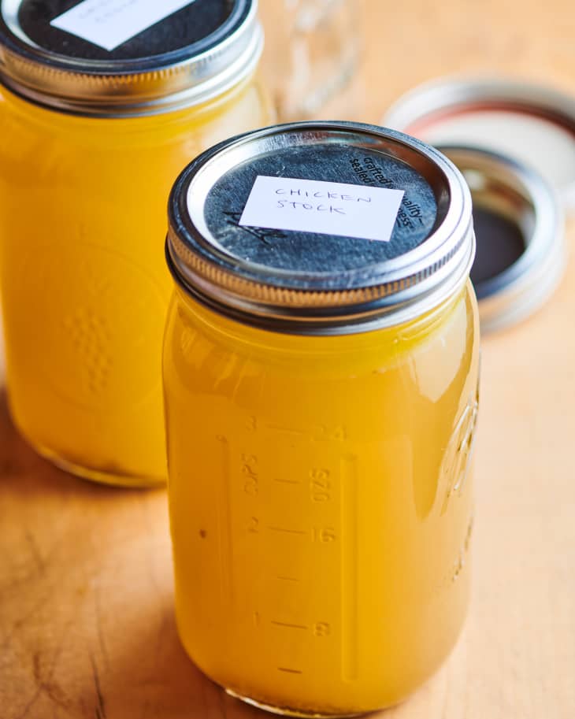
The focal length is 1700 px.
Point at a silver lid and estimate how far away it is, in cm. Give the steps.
Location: (320, 257)
Edges: (168, 231), (471, 231)
Size in pixels = 471 - 168 = 303 px
Physical size ≈ 8.8 cm
Distance from the camera = focal length · physical size / size in pixels = 1700 · 8.8 / 303 = 49.4 cm
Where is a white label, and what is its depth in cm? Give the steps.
Location: (323, 208)
Edges: (246, 203), (397, 213)
Size in pixels = √((397 - 246)² + (213 - 203)²) = 151 px
Physical size ≈ 4.5 cm
Distance from the camera = focal length · physical size / size in pixels = 1700 · 4.5 / 151 = 50.7 cm
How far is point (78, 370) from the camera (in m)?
0.63
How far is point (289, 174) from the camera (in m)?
0.52
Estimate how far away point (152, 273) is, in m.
0.61
